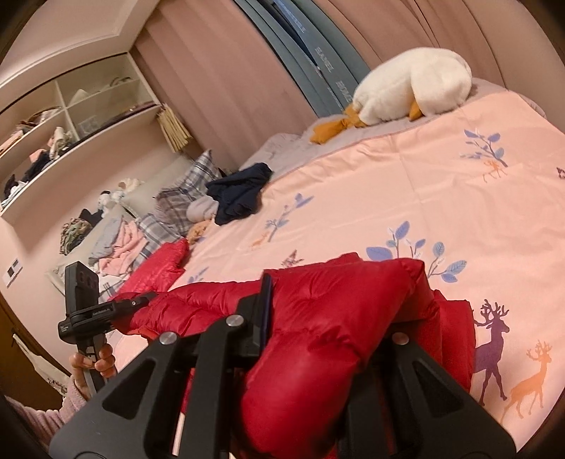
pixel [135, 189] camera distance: 1.35 meters
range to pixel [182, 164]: 1.71 meters
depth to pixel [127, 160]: 1.44 meters
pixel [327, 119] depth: 1.20 meters
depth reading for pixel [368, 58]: 0.90 meters
